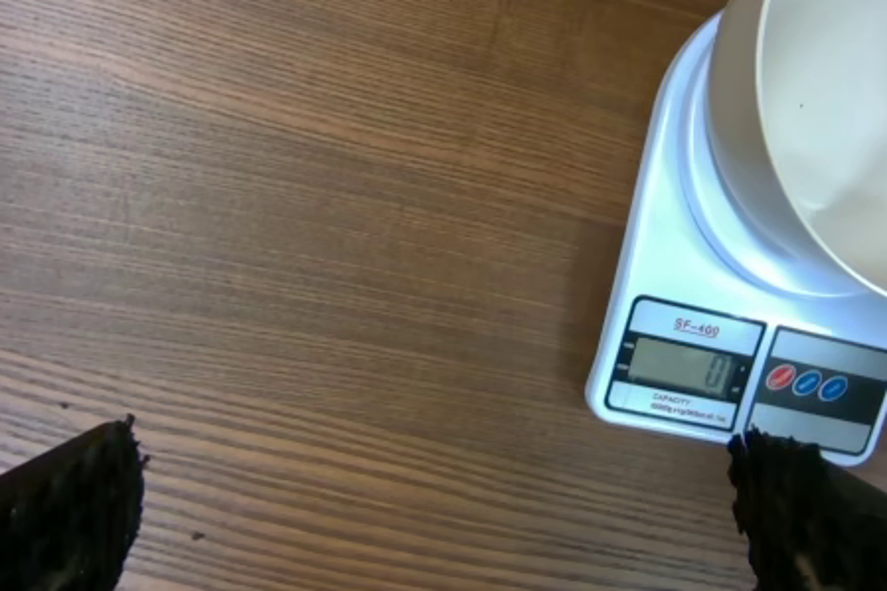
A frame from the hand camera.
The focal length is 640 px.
<question>In this picture, the scale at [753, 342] is left of the gripper or right?
1: left
2: right</question>
<answer>2</answer>
<question>Would a 34 centimeters advance of the TCP along its approach vector fall short of the scale?
1: No
2: Yes</question>
<answer>1</answer>
